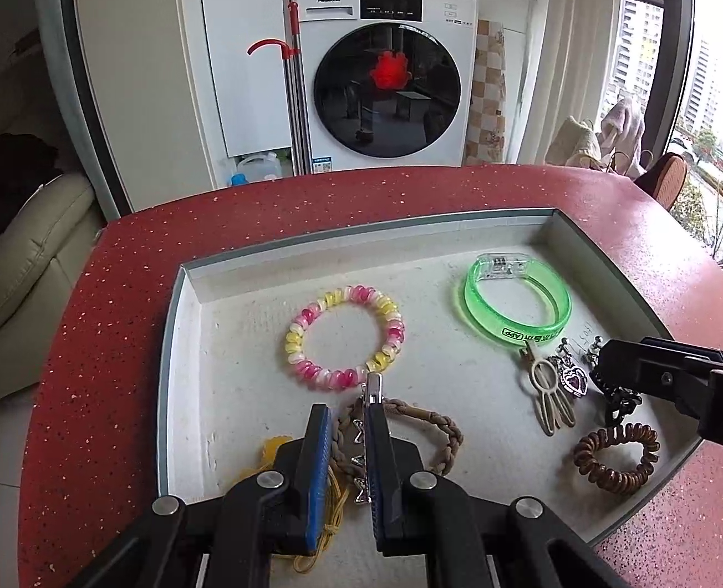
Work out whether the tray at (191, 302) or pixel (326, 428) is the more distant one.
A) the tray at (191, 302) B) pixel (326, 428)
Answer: A
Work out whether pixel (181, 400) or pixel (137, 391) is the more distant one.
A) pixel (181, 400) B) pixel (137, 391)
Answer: B
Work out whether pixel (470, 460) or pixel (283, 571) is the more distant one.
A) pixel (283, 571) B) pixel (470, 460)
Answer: B
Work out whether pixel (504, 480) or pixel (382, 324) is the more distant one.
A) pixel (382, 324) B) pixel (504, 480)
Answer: A
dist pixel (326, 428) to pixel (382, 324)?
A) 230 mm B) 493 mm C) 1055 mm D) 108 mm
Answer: D
